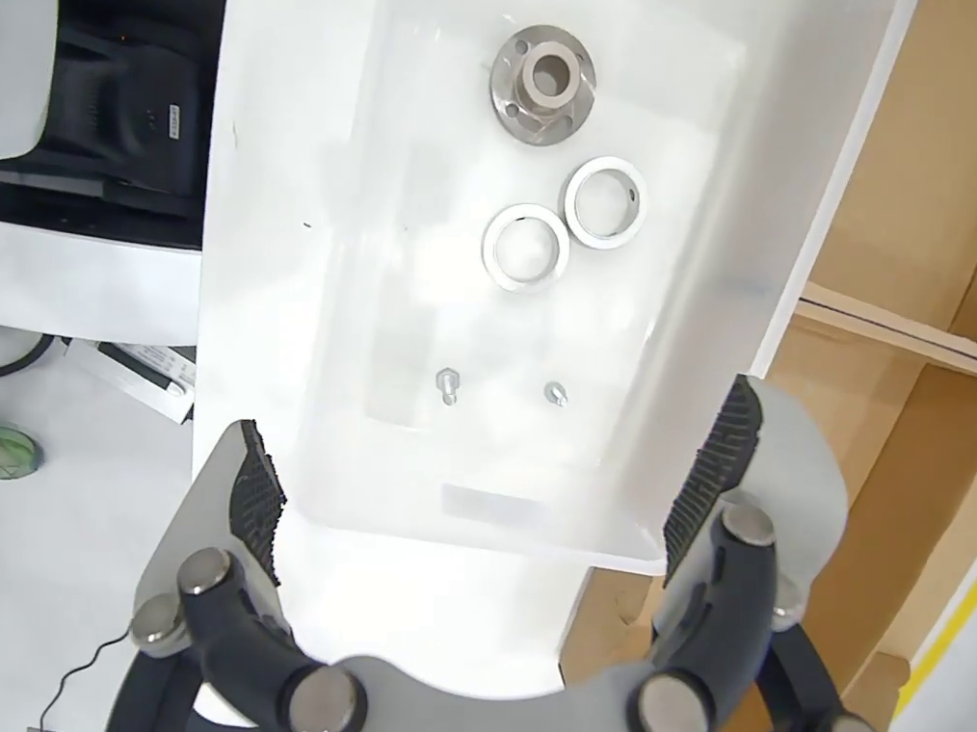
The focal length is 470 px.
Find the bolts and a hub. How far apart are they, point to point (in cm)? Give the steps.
Bolts: at (445, 381), depth ≈ 29.1 cm
Hub: at (541, 84), depth ≈ 23.3 cm
Offset in the image plane ≈ 16.2 cm
Depth offset = 29.1 − 23.3 = 5.8 cm
Total distance = √(offset in the image plane² + depth offset²) = √(16.2² + 5.8²) = 17.2 cm
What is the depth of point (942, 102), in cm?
26.8
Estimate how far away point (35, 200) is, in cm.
53.0
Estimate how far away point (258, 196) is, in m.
0.248
